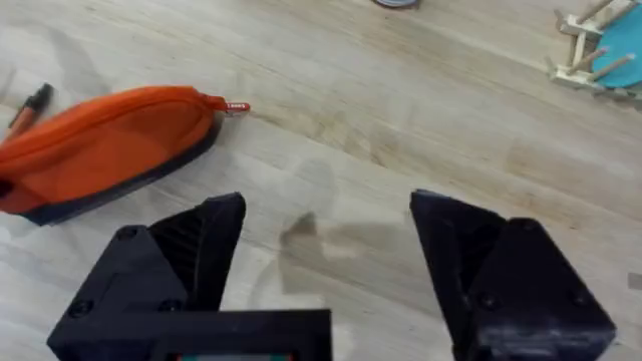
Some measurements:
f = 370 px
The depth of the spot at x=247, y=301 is 39.6cm.
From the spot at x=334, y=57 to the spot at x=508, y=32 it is 21.7cm.
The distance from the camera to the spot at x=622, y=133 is 43.5cm.
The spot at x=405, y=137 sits 42.9cm from the camera.
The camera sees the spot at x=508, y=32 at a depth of 45.3cm.
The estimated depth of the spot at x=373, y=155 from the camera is 42.5cm.
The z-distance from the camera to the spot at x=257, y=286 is 39.8cm.
